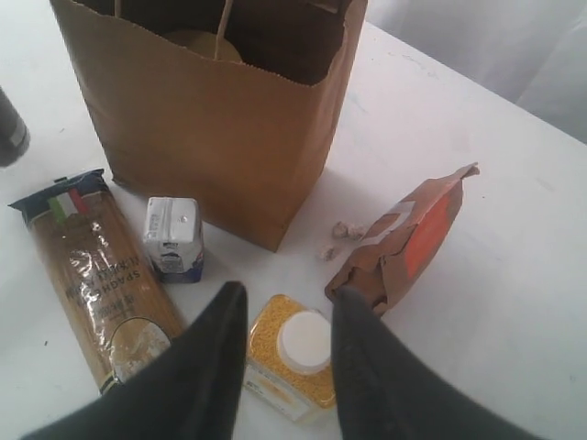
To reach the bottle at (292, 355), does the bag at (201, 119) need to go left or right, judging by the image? right
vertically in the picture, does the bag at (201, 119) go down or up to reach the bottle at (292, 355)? down
